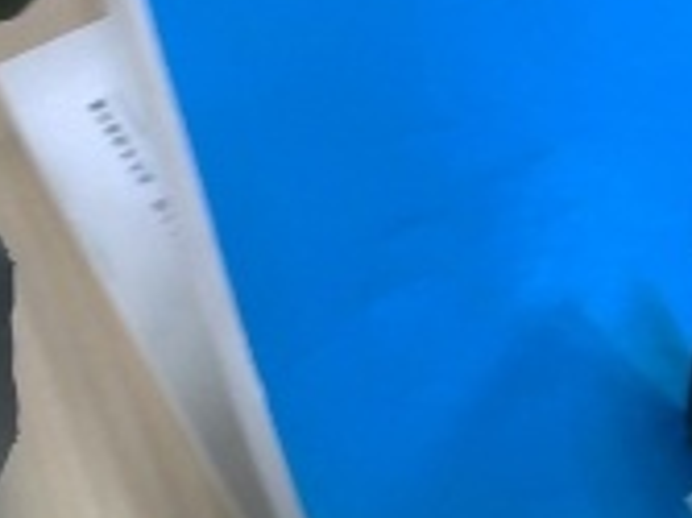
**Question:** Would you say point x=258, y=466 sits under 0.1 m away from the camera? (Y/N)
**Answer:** N

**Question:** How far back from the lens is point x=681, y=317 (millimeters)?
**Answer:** 144 mm

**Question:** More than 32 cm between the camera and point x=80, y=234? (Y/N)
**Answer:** N

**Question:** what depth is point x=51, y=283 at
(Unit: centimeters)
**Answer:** 15.5 cm

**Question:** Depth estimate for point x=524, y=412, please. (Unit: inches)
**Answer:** 5.3 in

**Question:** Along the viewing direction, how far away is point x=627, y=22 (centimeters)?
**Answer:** 16.7 cm

